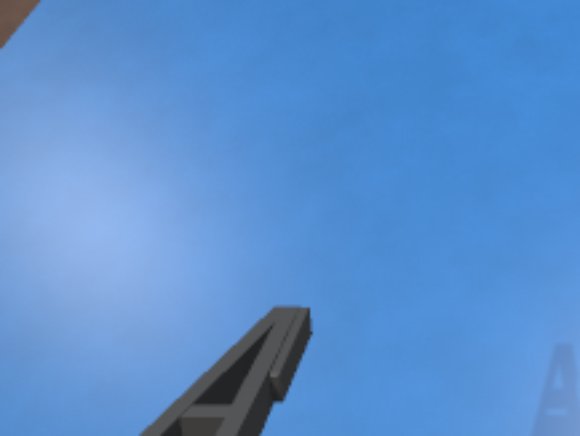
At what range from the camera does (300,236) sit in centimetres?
52.6

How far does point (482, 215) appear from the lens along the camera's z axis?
1.639 feet

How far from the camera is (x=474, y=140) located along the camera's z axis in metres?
0.534

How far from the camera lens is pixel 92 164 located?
0.606 metres
